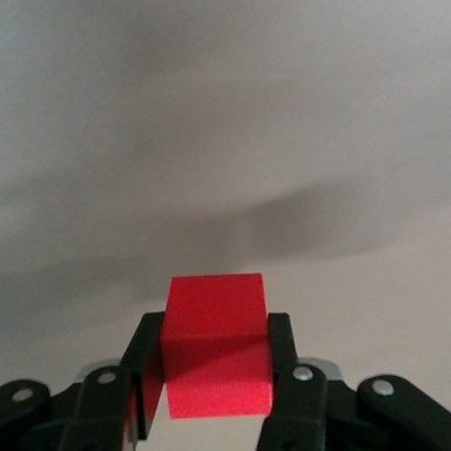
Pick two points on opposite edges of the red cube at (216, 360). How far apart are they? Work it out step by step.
Actual span ≈ 4.7 cm
Edges: (212, 275), (219, 414)
Span in pixels = √((219 − 212)² + (414 − 275)²) = 139 px
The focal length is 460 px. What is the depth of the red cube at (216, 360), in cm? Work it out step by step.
Depth = focal length × actual span ÷ span in pixels = 460 × 4.7 ÷ 139 = 15.6 cm
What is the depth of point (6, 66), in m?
0.17
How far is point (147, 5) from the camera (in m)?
0.17
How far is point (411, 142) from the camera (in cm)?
19.9
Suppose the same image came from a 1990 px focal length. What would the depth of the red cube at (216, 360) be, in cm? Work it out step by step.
Depth = focal length × actual span ÷ span in pixels = 1990 × 4.7 ÷ 139 = 67.3 cm
